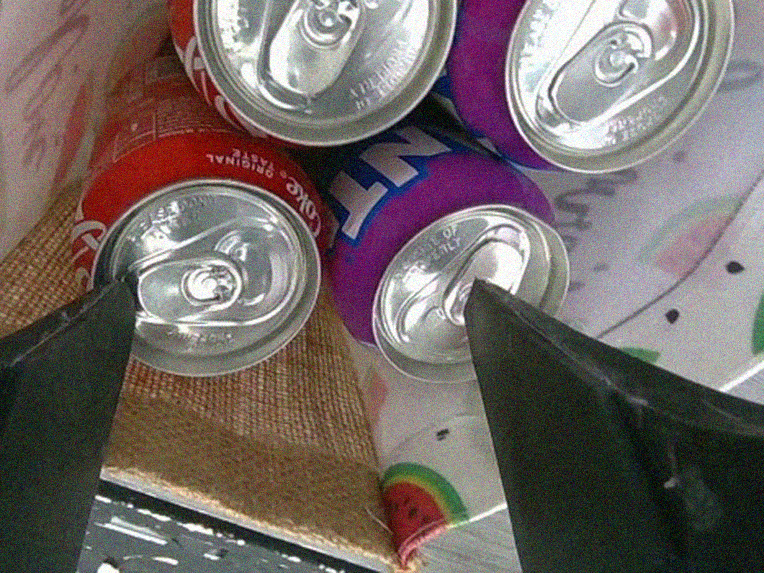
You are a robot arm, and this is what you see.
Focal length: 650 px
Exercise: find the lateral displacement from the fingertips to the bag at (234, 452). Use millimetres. Left 15 millimetres
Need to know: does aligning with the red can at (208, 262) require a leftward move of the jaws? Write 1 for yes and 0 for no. 1
